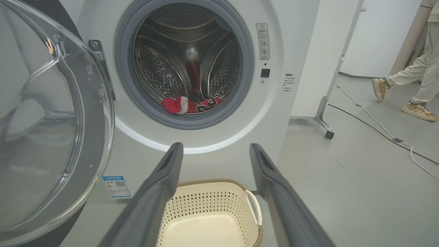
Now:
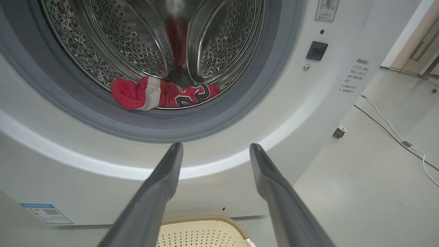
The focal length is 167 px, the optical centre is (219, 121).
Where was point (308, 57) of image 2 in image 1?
[261, 76]
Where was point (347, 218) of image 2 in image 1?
[335, 195]
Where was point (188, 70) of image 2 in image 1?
[201, 94]
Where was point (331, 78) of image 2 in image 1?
[276, 85]
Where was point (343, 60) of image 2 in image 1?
[278, 75]
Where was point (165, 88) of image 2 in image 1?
[190, 103]
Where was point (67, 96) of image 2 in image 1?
[147, 105]
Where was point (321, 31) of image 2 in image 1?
[265, 64]
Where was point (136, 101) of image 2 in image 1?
[176, 108]
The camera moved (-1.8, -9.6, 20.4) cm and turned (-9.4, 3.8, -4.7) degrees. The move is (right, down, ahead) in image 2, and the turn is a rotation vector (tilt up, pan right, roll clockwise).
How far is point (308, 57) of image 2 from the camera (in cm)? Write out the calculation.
Same point in image 1: (261, 76)
Lens distortion: small
With the camera's turn undone = (261, 76) rotated by (9.4, -3.8, 4.7) degrees = (256, 49)
Shift in x = 256 - 308 = -52 px
Pixels from centre = 256 - 219 = 37 px
Depth = (focal length × move right - pixels from centre × move ahead) / shift = (167 × (-1.8) - 37 × 20.4) / (-52) = (-300.6 - 754.8) / (-52) = -1055.4 / (-52) = 20.3 cm
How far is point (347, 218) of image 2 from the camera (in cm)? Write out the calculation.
Same point in image 1: (335, 195)
Lens distortion: too large to triangulate
Estimated depth ≈ 52.5 cm
